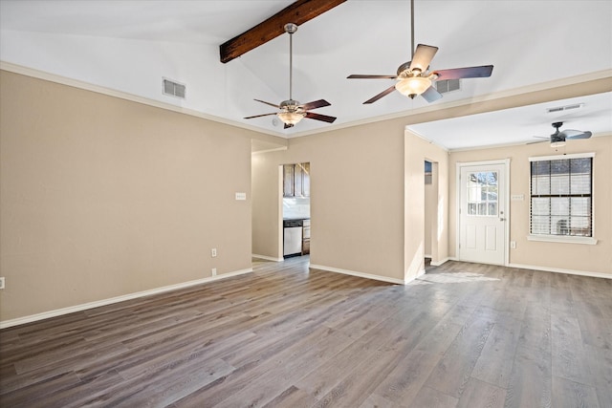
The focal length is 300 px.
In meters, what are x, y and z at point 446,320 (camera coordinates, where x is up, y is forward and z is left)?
(-1.27, 3.29, -1.53)

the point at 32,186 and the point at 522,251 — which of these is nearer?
the point at 32,186

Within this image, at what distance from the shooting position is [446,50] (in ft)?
12.8

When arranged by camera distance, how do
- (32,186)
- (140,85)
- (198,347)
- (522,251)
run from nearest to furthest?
(198,347), (32,186), (140,85), (522,251)

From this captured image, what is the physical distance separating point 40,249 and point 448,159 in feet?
23.3

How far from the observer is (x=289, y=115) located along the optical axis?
357 cm

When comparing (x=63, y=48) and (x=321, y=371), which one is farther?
(x=63, y=48)

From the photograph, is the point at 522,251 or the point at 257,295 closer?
the point at 257,295

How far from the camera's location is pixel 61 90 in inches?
134

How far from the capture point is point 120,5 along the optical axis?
3021mm

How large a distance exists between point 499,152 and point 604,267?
2611 mm

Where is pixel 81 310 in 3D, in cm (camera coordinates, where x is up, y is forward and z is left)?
(-124, 352, 262)

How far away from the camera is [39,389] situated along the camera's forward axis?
6.83 ft

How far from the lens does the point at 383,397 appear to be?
1.99 metres

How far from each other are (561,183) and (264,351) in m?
6.07

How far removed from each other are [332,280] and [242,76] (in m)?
3.83

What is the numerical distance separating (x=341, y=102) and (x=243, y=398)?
14.8 ft

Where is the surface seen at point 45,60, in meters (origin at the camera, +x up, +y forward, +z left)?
(1.55, 3.26, 2.82)

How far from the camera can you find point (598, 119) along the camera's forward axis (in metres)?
4.34

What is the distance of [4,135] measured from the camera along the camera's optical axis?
302 centimetres

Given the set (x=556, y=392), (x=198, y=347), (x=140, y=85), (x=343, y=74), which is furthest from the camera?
(x=343, y=74)

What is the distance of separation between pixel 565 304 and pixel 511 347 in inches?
71.9

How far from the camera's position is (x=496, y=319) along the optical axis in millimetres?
3318
